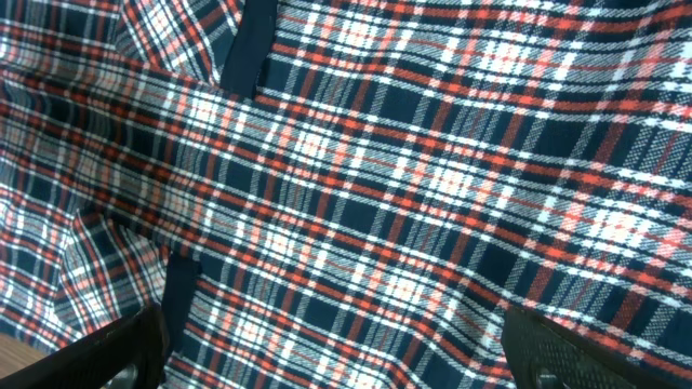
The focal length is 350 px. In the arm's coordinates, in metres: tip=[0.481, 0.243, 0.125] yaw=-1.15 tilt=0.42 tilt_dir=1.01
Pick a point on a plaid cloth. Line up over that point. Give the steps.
Plaid cloth: pixel (440, 182)
Where the gripper would land: (392, 232)
Gap right in the picture ≈ 0.029 m
Gap up in the picture ≈ 0.032 m
Picture right, in the arm's axes = (cos(yaw), sin(yaw)) = (cos(-1.15), sin(-1.15)) = (0.408, -0.913)
Picture up, in the arm's axes = (-sin(yaw), cos(yaw)) = (0.913, 0.408)
Move = gap right · picture right + gap up · picture up = 0.029 · (0.408, -0.913) + 0.032 · (0.913, 0.408) = (0.041, -0.013) m
Goal = tip + move = (0.481, 0.243) + (0.041, -0.013) = (0.522, 0.230) m
Distance to move = √(0.041² + (-0.013)²) = 0.043 m
Lined up already (within 0.02 m)? 0.043 ≥ 0.02, so no
